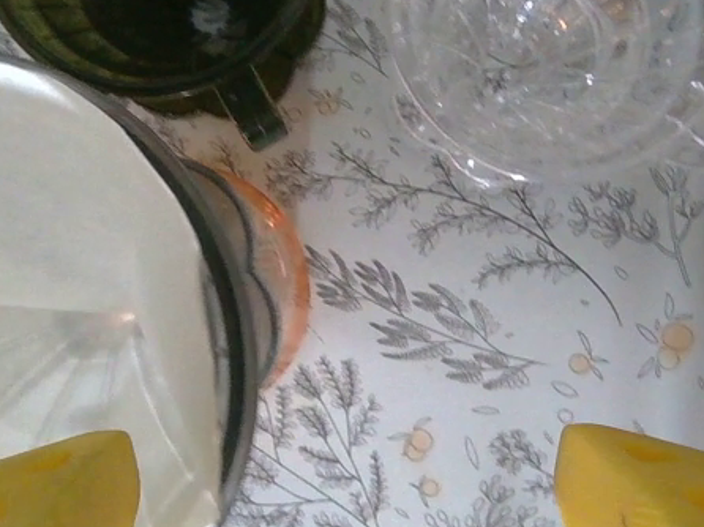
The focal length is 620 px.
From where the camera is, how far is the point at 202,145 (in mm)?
258

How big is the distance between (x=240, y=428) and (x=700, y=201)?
0.235 metres

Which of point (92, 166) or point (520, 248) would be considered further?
point (520, 248)

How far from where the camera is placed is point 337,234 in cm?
26.0

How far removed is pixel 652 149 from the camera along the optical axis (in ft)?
0.601

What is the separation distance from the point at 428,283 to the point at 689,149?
112 mm

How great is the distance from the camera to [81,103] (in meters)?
0.091

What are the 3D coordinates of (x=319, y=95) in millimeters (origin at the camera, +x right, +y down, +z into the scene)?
(-14, -71, 256)

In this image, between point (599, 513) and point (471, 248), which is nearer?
point (599, 513)

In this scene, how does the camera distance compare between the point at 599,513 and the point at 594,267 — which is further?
the point at 594,267

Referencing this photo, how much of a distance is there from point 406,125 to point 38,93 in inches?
7.21

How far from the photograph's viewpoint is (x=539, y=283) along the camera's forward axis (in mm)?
261

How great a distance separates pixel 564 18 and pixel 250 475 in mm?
222

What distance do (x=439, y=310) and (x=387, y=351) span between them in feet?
0.091

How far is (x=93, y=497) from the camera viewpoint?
3.20 inches

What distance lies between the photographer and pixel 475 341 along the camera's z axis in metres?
0.262

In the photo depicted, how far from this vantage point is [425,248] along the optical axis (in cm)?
26.0

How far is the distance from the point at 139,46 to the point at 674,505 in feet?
0.691

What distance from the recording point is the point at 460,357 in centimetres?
26.3

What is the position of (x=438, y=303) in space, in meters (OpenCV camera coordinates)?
(0.036, 0.017, 0.261)

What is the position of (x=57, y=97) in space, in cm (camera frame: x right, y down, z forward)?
(-4.5, -2.5, 9.1)
